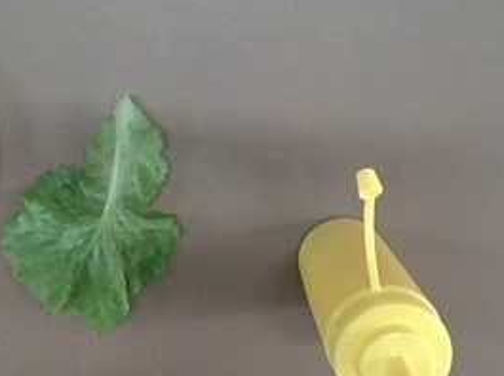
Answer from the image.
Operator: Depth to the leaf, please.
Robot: 525 mm
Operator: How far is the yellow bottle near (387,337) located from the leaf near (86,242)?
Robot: 234 mm
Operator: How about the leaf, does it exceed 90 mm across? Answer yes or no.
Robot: yes
